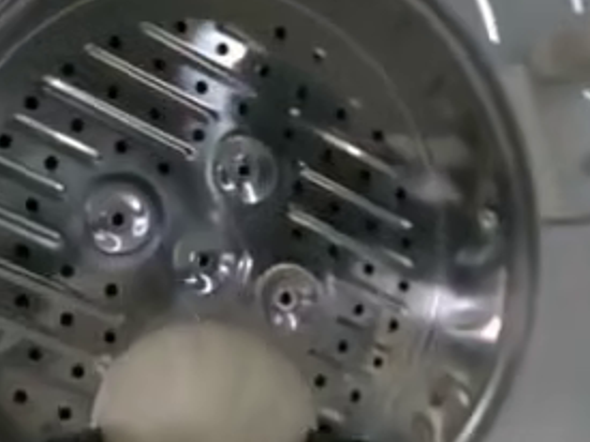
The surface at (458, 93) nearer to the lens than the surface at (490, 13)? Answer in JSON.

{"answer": true}

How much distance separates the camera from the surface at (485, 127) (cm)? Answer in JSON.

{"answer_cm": 36.5}

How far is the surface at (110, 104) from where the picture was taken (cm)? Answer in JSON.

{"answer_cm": 34.9}

